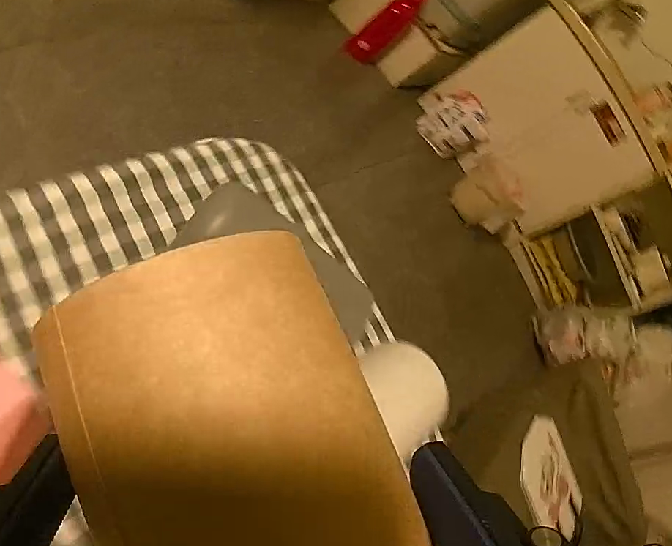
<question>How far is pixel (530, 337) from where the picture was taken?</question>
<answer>173.6 centimetres.</answer>
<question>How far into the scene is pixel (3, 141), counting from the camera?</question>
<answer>65.2 centimetres.</answer>
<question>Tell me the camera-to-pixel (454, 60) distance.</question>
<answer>169.2 centimetres.</answer>
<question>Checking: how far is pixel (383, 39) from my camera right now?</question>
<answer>157.8 centimetres.</answer>
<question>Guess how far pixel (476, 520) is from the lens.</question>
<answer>7.9 centimetres.</answer>
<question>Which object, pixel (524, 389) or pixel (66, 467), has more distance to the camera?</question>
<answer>Pixel (524, 389).</answer>
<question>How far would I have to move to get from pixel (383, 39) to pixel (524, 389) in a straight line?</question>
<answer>132.6 centimetres.</answer>
